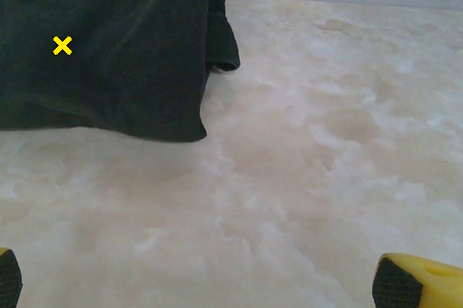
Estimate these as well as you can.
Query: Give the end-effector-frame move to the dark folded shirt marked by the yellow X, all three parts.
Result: left: 3.6 in / up: 0.9 in / forward: 6.9 in
